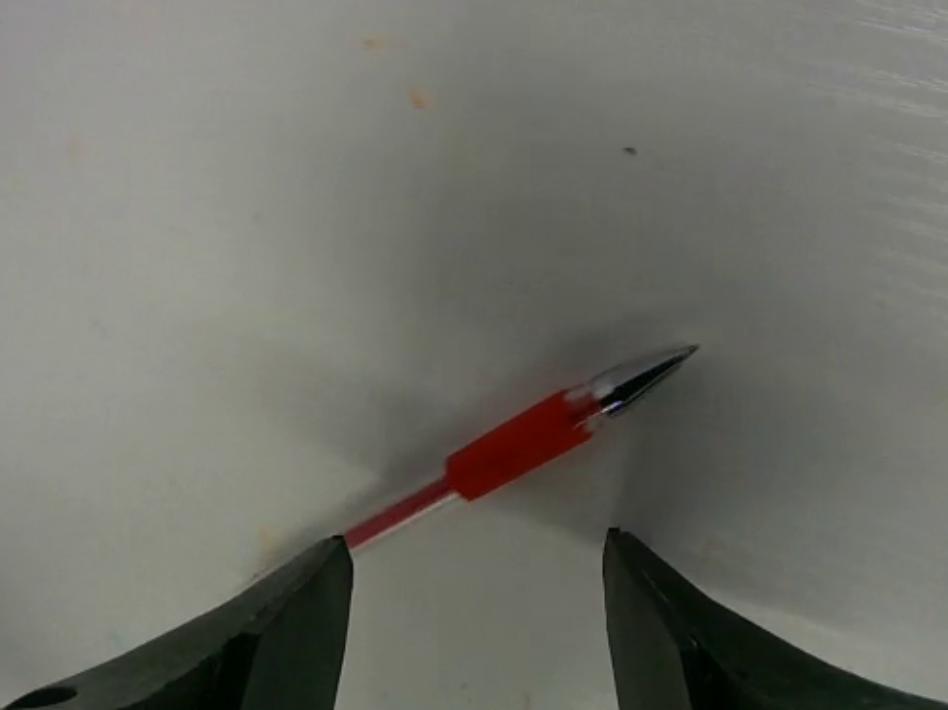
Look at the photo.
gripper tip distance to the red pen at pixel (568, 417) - 0.033m
